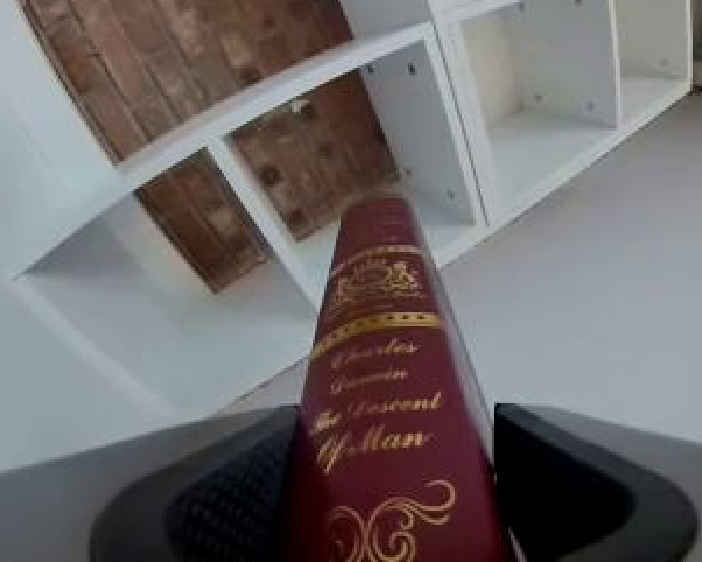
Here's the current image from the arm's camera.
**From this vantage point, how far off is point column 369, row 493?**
0.069 m

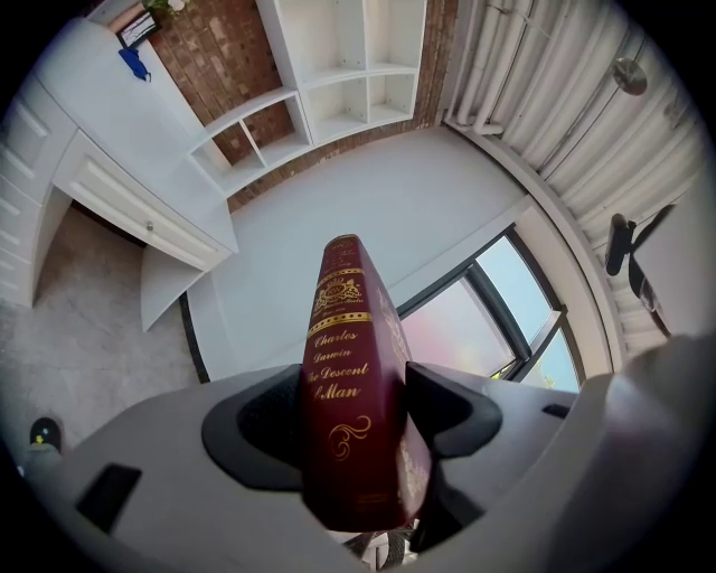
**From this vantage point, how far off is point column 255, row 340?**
0.766 m

